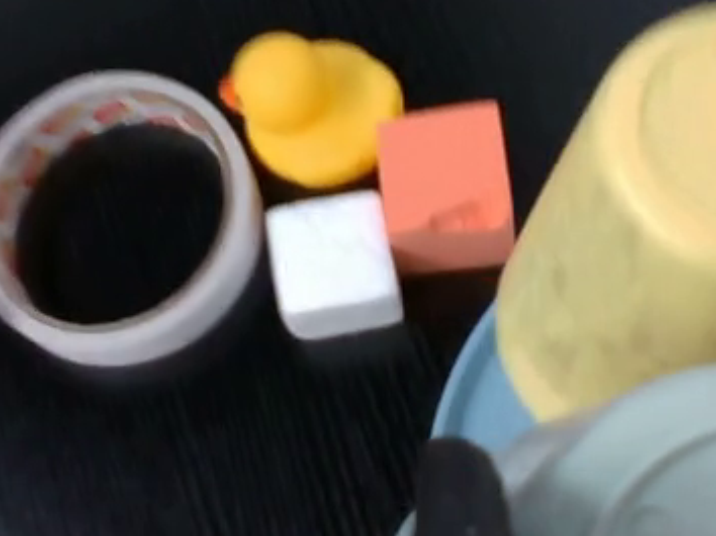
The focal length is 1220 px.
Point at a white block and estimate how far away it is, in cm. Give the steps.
Location: (330, 251)
Edge pixels: (319, 199), (345, 332)
Size in pixels = √((345 - 319)² + (332 - 199)²) = 136 px
True size ≈ 4.2 cm
Depth = focal length · true size / size in pixels = 1220 · 4.2 / 136 = 37.7 cm
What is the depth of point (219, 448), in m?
0.377
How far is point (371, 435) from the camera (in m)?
0.370
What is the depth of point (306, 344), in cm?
38.5
